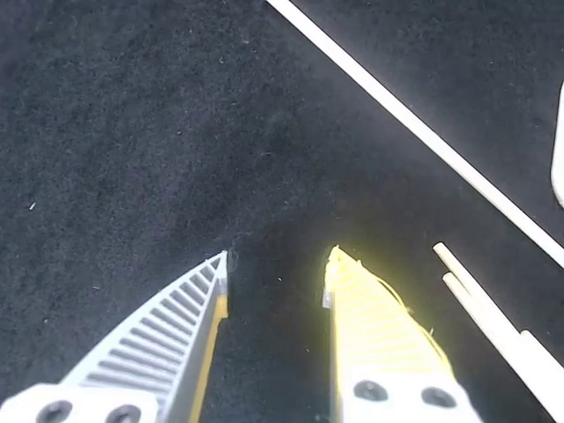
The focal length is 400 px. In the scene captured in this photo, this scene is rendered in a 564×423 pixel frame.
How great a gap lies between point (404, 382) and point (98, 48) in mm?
159

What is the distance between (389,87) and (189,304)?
0.121m

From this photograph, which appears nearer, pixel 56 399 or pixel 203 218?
pixel 56 399

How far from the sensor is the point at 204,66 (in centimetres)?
16.4

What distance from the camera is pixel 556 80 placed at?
0.576 feet

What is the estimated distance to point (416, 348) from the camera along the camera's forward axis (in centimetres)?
8.7

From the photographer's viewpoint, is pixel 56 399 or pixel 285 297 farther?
pixel 285 297

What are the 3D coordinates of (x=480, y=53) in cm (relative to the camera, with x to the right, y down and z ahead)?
(9.0, -6.6, 17.5)

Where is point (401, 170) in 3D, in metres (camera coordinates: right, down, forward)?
(0.053, -0.015, 0.166)

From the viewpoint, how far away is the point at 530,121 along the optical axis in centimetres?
17.3

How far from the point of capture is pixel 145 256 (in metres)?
0.154

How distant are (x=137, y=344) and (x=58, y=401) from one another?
23 millimetres

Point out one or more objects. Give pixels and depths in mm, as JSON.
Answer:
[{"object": "single chopstick", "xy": [414, 128], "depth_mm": 169}]

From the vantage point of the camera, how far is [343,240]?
6.34 inches

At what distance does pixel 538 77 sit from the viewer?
175 millimetres

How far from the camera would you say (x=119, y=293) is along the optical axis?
151 mm

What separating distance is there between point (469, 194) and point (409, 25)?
3.02 inches

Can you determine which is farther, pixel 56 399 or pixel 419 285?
pixel 419 285
